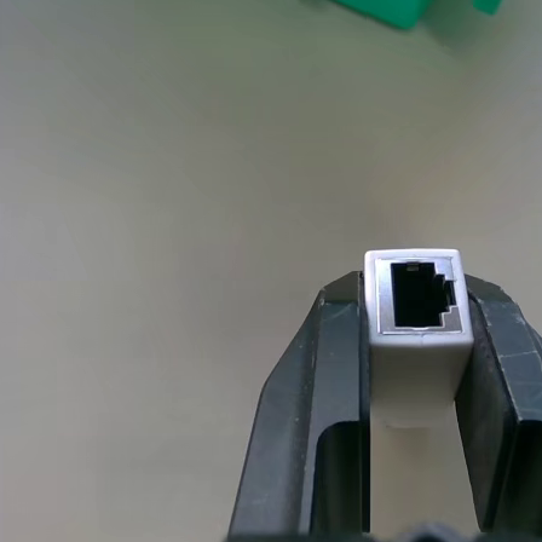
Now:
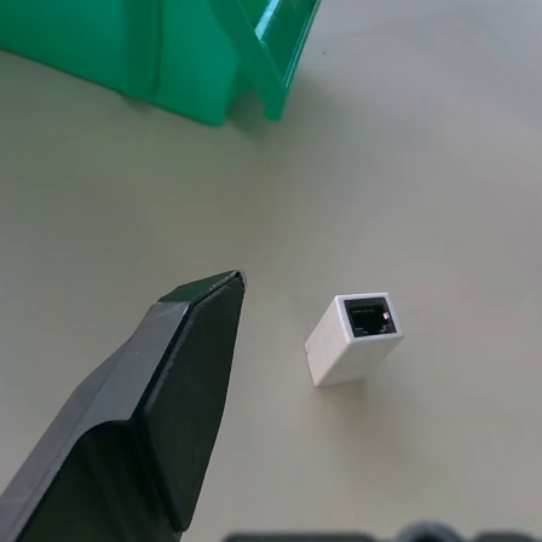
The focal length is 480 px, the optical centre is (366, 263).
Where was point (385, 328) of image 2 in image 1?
moved
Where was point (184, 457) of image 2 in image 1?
on the gripper
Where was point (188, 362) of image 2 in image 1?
on the gripper
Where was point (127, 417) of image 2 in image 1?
on the gripper
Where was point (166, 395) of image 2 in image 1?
on the gripper
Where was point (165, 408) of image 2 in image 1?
on the gripper
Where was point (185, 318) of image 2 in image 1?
on the gripper
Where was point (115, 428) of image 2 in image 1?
on the gripper
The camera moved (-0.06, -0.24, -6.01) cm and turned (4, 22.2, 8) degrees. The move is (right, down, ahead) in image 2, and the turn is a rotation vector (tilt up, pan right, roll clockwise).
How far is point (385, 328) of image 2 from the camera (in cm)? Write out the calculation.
Same point in image 1: it moved, so can't triangulate
Depth by eye ≈ 15.4 cm
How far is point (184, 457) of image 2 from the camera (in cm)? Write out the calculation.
Same point in image 1: it moves with the camera, so can't triangulate
Depth by eye ≈ 7.0 cm
